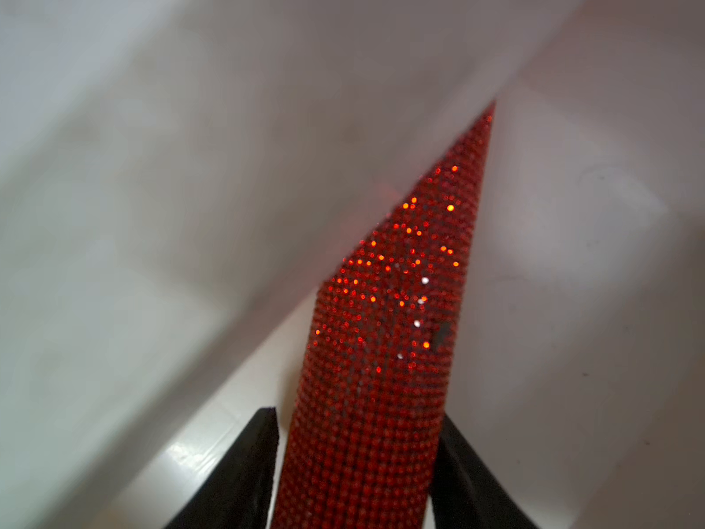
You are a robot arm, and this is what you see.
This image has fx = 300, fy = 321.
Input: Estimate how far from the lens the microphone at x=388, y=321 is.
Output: about 7.4 centimetres
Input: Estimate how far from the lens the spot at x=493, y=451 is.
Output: about 9.7 centimetres
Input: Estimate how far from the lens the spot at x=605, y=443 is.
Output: about 9.5 centimetres
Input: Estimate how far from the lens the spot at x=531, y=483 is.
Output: about 9.6 centimetres
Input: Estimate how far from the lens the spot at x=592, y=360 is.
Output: about 9.6 centimetres
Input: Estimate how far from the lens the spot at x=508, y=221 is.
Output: about 9.8 centimetres
